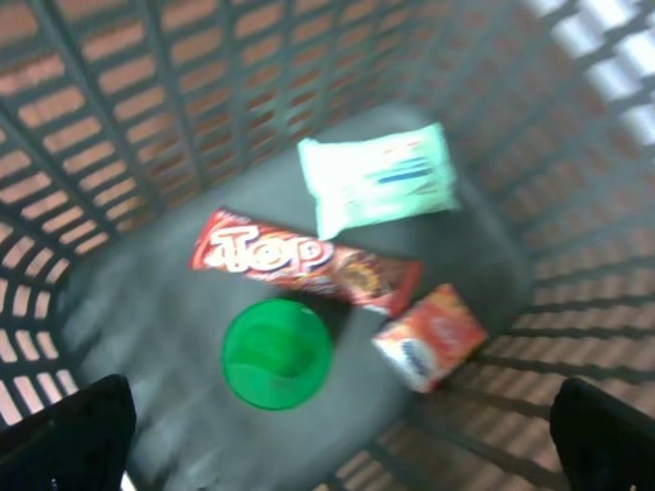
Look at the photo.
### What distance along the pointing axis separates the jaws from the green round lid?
5.6 inches more.

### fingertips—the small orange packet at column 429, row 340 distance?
10.1 inches in a straight line.

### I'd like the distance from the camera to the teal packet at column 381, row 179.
About 14.9 inches from the camera.

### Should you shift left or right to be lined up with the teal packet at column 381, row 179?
Pretty sure it's right.

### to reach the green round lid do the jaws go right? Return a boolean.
False

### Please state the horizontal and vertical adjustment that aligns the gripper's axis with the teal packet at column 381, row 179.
The alignment correction needed for the teal packet at column 381, row 179 in the end effector's frame is 1.4 inches to the right and 1.7 inches down.

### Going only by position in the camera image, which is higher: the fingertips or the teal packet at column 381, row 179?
The teal packet at column 381, row 179 is higher in the camera image.

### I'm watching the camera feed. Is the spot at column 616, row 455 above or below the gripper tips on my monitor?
In the picture, the spot at column 616, row 455 is below the gripper tips.

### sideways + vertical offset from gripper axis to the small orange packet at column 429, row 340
Move the gripper 2.7 inches to the right and 5.6 inches down.

